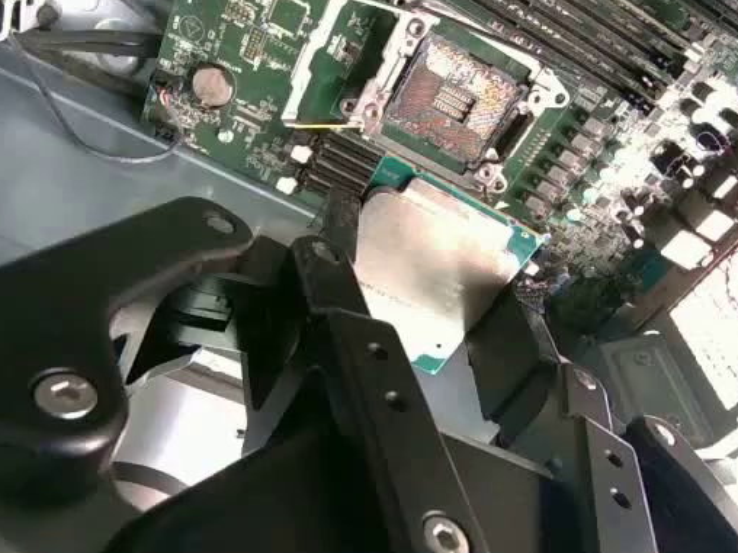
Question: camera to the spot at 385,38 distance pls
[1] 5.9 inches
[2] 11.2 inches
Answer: [2] 11.2 inches

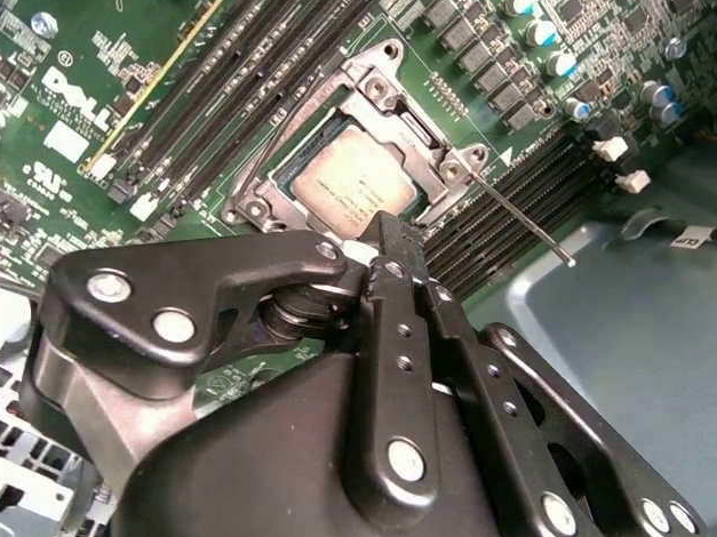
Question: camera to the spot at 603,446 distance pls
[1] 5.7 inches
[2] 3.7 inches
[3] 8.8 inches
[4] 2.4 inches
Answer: [2] 3.7 inches

